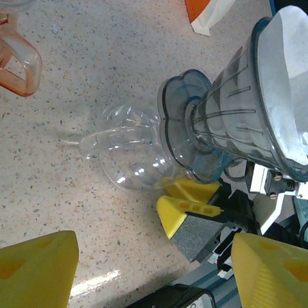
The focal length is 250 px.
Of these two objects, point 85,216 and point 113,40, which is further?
point 113,40

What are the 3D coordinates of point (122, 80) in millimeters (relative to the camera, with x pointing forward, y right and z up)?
(292, -37, 85)

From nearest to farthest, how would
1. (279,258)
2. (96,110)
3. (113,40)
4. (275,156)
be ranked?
1. (279,258)
2. (275,156)
3. (96,110)
4. (113,40)

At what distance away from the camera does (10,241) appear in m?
0.19

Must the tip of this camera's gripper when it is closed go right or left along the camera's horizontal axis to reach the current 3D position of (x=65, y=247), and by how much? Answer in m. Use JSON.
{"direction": "left", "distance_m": 0.029}

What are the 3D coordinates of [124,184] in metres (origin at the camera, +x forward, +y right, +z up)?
(0.270, -0.032, -0.034)

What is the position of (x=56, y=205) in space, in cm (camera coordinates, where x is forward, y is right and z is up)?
(21.7, -8.6, -4.5)

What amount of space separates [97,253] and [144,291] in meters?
0.07

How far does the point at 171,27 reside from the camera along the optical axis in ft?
1.23

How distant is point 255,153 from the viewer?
0.14m

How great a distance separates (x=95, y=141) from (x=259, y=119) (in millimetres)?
171

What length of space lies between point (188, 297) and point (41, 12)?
0.32m

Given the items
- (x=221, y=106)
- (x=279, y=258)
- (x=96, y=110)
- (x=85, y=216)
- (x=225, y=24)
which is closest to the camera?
(x=279, y=258)

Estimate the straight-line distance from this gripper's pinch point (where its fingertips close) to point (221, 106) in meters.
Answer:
0.10

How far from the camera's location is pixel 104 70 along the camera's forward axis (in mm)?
277

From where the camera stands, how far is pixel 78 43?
260mm

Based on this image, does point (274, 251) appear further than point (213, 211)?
No

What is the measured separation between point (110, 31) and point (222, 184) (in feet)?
0.74

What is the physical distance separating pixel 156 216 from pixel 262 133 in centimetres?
19.1

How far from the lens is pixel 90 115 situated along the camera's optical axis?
25.6 cm

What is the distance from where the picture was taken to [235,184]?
42.0 cm

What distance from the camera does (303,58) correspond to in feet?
0.54

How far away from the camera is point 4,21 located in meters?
0.14

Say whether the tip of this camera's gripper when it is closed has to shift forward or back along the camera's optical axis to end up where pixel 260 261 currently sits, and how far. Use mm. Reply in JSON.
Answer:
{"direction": "back", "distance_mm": 23}

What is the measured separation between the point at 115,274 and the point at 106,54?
0.24 metres

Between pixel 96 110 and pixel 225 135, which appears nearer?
pixel 225 135

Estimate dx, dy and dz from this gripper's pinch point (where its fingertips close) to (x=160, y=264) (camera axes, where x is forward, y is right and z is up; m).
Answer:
(0.191, 0.007, -0.091)
